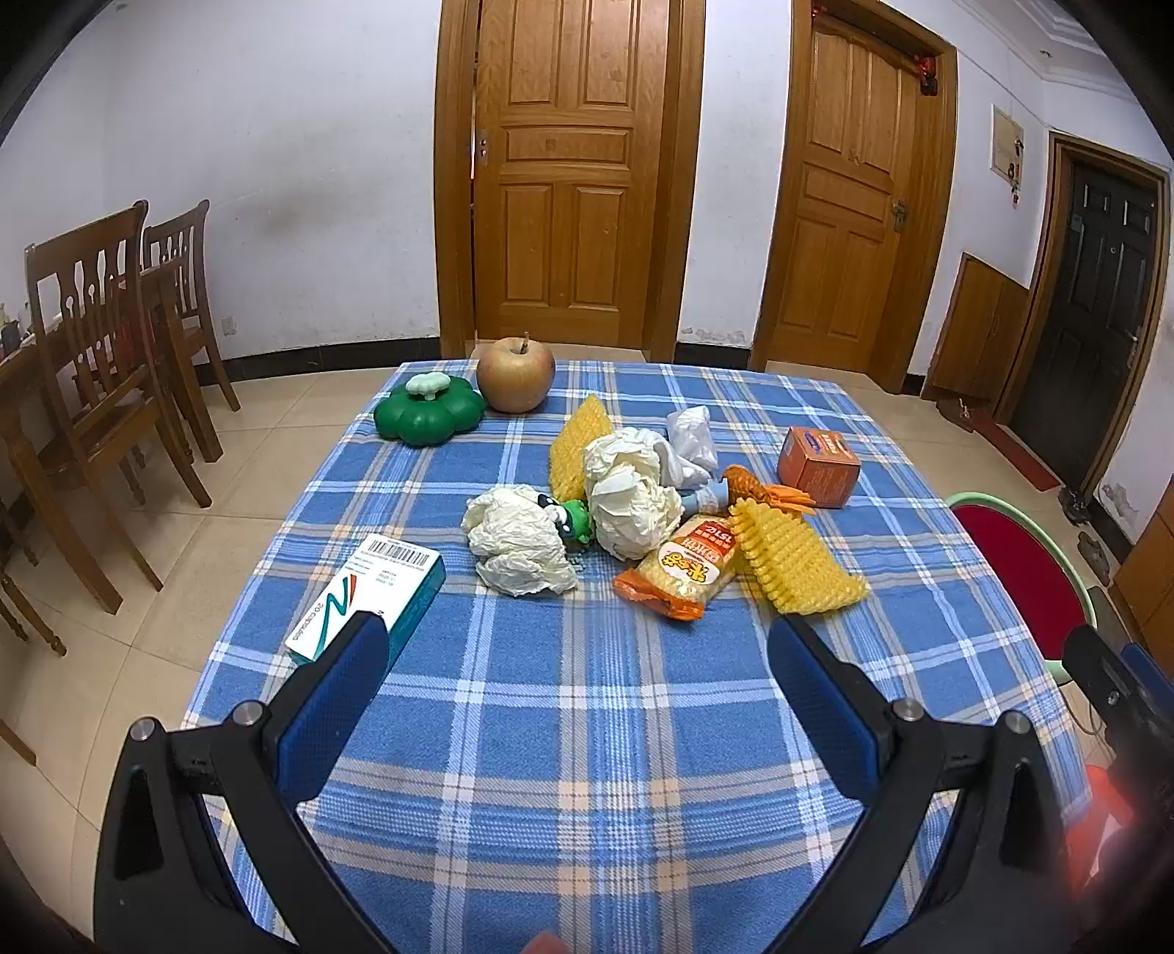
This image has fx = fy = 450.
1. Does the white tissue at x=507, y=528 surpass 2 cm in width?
yes
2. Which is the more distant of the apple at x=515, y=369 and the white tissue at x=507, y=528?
apple
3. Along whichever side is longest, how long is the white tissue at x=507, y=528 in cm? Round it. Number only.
6
